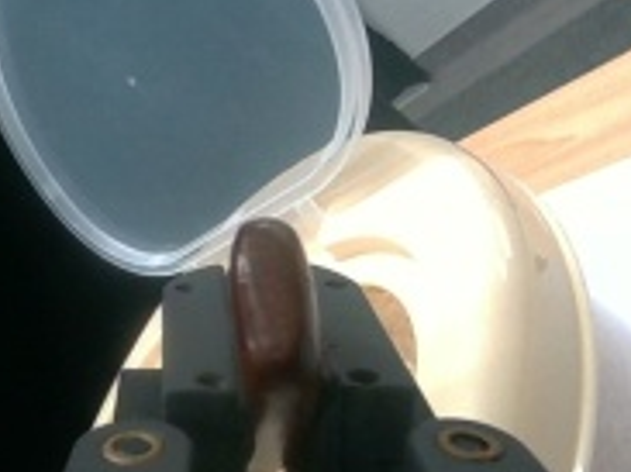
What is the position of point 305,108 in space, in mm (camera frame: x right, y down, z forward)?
(-4, -33, 201)

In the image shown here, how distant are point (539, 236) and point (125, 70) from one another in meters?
0.135

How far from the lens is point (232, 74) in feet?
0.692

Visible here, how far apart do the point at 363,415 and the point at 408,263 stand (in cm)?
10.2

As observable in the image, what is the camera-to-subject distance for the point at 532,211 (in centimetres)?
17.3

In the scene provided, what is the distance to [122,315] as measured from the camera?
4.511 feet

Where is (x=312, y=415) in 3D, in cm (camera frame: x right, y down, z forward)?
(-0.1, 2.0, 8.4)

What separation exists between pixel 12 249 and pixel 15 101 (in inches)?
42.63

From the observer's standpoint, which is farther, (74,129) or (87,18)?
(74,129)

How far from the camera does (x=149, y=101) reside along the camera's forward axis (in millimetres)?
235

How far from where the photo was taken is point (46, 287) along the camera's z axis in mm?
1287

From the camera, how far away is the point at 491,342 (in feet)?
0.476

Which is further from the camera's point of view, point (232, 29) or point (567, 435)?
point (232, 29)

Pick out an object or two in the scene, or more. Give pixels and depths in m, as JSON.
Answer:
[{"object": "spoon handle", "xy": [270, 301], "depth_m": 0.086}, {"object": "lid", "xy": [167, 63], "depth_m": 0.222}, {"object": "tub", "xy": [494, 322], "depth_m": 0.148}]

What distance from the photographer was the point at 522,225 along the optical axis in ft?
0.544

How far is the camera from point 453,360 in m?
0.149

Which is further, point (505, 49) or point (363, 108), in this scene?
point (505, 49)
